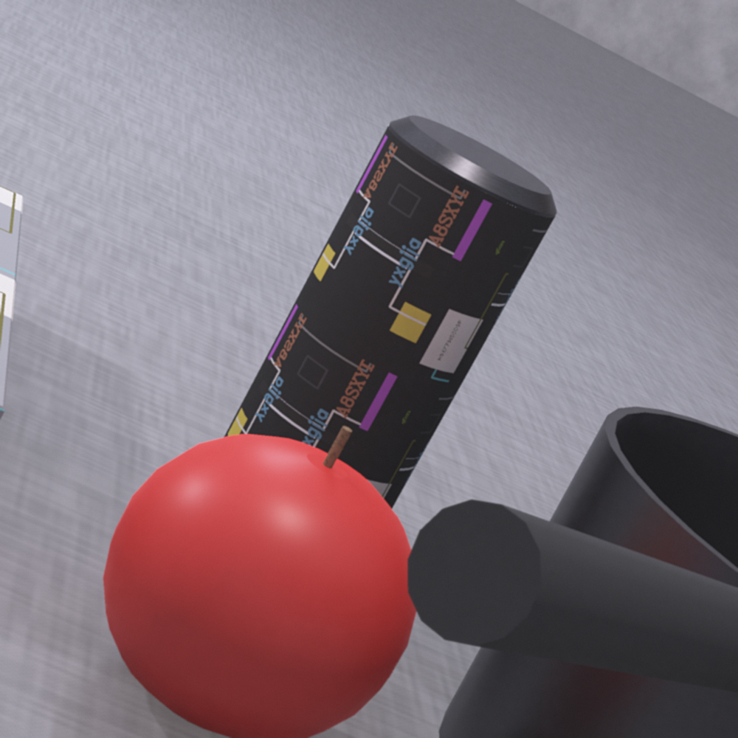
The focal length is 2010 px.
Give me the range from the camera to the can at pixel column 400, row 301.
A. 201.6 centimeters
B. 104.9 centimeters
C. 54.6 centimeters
C
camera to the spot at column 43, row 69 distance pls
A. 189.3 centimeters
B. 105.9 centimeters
B
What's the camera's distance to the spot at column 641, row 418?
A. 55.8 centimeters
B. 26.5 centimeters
A
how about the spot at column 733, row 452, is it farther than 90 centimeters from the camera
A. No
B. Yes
A
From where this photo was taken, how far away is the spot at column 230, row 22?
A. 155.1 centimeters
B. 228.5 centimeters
A
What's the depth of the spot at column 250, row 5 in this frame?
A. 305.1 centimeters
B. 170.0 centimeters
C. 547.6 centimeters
B
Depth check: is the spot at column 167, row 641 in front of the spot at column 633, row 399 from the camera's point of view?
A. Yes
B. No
A
